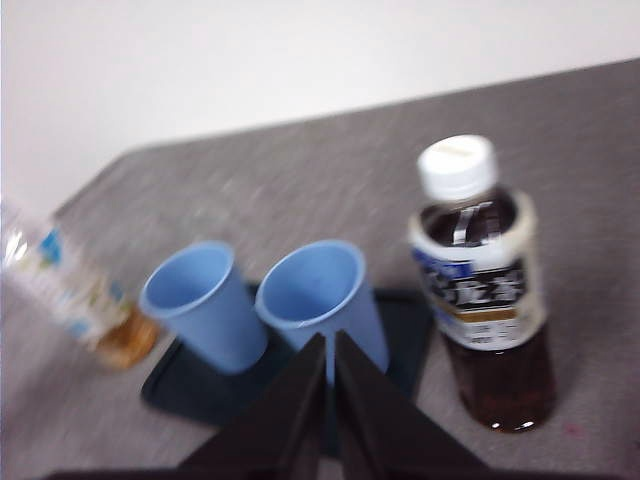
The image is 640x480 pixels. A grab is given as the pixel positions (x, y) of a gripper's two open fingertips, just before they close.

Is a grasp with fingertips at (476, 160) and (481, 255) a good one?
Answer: Yes

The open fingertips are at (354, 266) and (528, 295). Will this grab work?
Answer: No

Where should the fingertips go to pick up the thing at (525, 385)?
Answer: [[394, 204], [538, 204]]

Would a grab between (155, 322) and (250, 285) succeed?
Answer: Yes

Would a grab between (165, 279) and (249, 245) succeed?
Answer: No

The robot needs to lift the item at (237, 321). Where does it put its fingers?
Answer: [[157, 329], [244, 266]]

